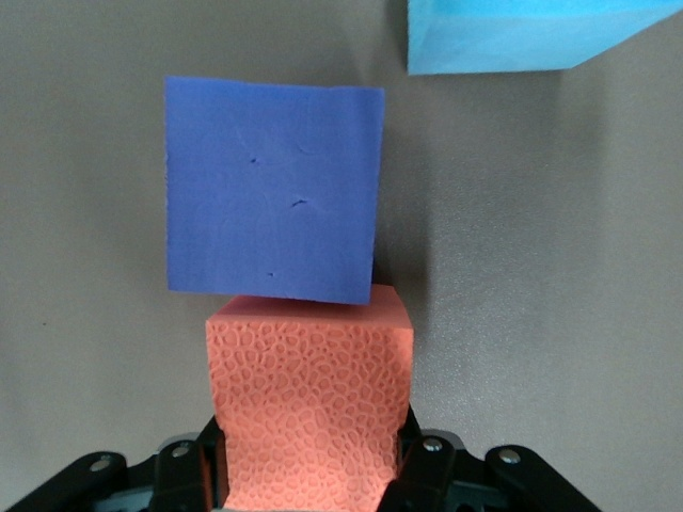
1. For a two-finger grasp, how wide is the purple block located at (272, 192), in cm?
Around 5.9 centimetres, I'd say.
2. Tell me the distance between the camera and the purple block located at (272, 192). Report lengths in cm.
Maybe 11.3 centimetres.
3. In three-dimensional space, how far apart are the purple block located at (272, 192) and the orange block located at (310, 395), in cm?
My estimate is 5.9 centimetres.
